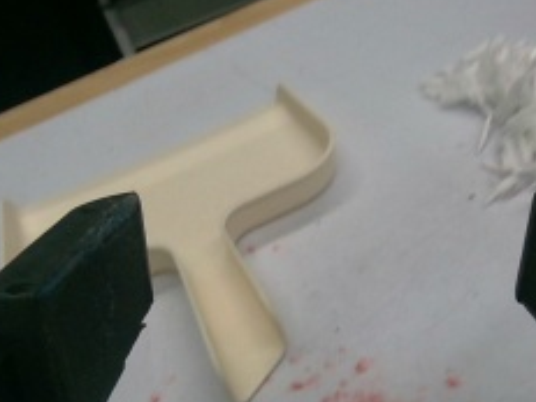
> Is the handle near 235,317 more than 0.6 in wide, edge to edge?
Yes
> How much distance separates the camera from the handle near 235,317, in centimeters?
21.2 cm
